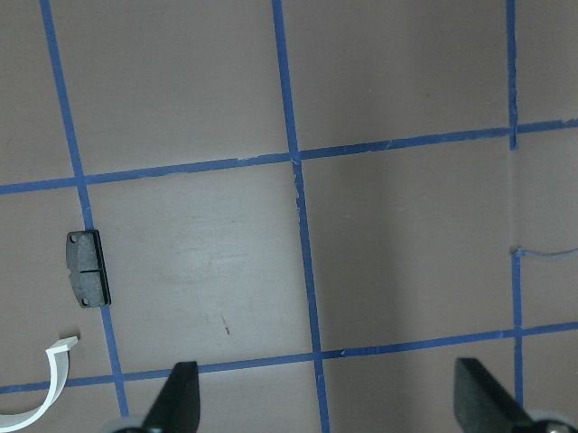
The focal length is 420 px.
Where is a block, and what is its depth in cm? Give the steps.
Location: (88, 268)
Edges: (80, 231), (93, 307)
Apparent size = √((93 - 80)² + (307 - 231)²) = 77 px
Real size ≈ 9.0 cm
Distance = focal length · real size / apparent size = 420 · 9.0 / 77 = 49.1 cm
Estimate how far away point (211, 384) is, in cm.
50.7
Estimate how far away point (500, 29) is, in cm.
44.4
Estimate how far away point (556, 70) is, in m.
0.452
